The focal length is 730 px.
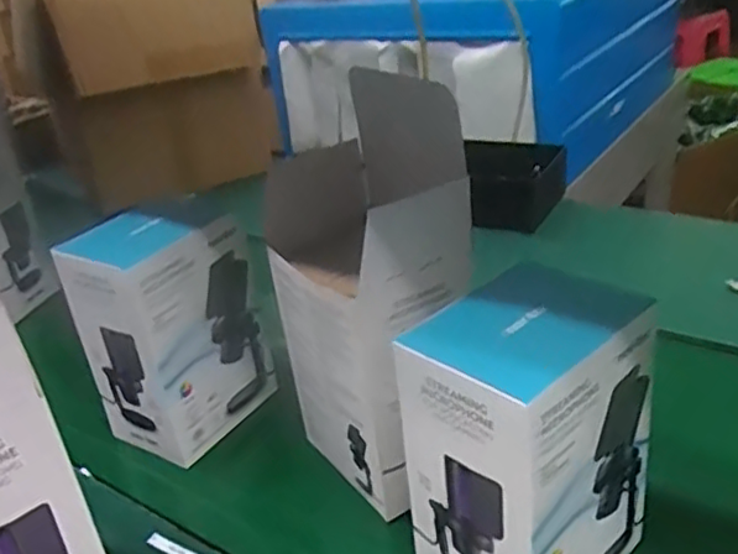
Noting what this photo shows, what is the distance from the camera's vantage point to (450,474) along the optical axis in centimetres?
51.2

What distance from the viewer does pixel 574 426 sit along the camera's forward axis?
0.469m

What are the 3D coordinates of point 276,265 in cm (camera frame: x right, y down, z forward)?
(-8.5, -1.1, 67.5)

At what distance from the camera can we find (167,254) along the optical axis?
69.1cm

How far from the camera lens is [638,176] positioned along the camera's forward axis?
2247 millimetres

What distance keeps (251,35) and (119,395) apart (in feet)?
3.053

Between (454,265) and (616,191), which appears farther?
(616,191)

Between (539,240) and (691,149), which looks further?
(691,149)

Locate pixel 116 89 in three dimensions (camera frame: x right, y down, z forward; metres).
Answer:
(-0.446, -0.331, 1.297)

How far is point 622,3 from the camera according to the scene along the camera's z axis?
1731mm

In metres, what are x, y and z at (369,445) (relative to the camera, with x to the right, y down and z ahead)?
(0.000, 0.149, 0.648)

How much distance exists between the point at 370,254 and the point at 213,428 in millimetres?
347

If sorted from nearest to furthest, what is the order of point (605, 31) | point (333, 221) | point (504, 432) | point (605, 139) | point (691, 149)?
point (504, 432) < point (333, 221) < point (605, 31) < point (605, 139) < point (691, 149)

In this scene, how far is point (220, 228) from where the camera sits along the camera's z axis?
761 mm

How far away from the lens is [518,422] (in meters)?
0.441

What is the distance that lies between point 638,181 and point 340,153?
1.793 metres

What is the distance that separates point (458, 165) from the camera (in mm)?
568

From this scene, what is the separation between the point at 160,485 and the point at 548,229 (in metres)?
0.708

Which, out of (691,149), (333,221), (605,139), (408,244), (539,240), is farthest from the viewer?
(691,149)

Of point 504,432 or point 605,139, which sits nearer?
point 504,432

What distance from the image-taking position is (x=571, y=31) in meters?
1.552

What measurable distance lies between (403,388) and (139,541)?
1.080ft

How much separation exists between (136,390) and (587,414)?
457 millimetres
